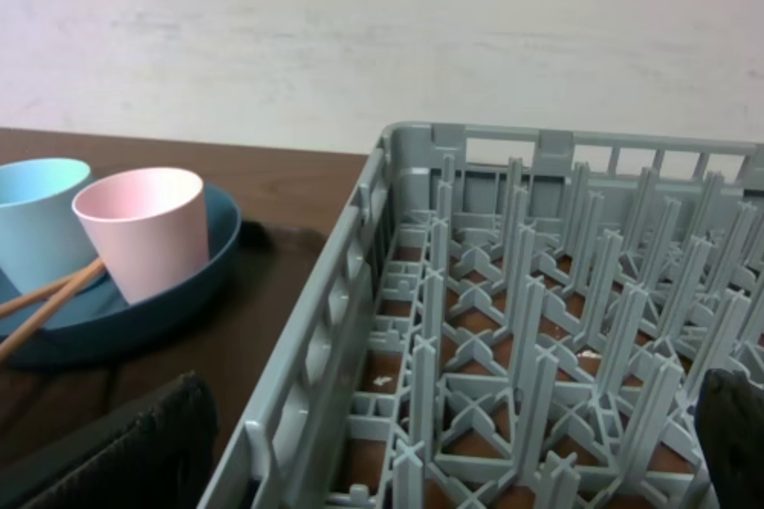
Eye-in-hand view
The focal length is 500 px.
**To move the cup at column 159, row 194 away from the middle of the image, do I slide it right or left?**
left

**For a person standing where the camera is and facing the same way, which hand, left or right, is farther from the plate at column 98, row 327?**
right

